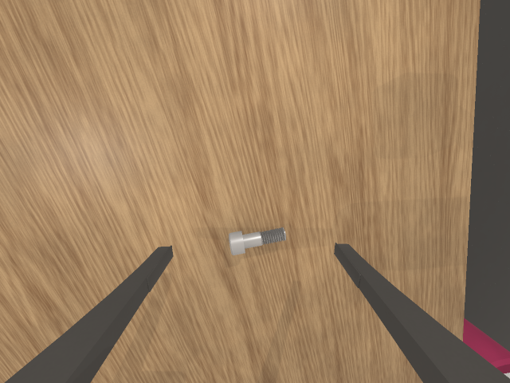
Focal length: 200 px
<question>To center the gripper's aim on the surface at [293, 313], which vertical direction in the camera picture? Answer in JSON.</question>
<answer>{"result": "down"}</answer>
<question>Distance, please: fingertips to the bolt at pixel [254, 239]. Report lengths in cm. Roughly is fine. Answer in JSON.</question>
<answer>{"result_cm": 2}</answer>
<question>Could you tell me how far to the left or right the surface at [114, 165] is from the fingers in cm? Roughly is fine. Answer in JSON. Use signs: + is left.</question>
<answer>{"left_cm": 9}</answer>
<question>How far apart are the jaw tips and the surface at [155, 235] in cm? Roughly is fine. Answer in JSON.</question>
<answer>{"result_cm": 7}</answer>
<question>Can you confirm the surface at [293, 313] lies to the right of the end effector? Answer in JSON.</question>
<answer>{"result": true}</answer>
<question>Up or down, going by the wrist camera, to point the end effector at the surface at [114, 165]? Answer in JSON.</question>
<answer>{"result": "up"}</answer>
